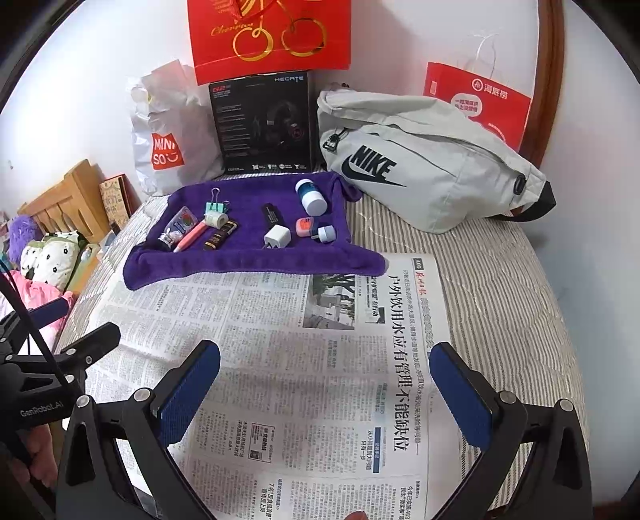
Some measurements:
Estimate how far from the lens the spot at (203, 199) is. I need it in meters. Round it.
0.44 m
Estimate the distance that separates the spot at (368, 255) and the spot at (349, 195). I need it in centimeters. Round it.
17 cm
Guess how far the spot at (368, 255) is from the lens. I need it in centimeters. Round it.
31 cm
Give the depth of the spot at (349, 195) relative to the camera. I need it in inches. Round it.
17 in
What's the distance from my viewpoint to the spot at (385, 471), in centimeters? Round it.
17 cm
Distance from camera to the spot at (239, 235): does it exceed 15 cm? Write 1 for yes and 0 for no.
1
